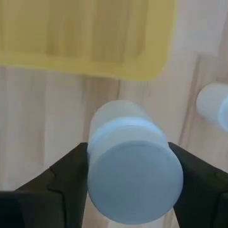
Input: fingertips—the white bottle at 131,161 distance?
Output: 0.032 meters.
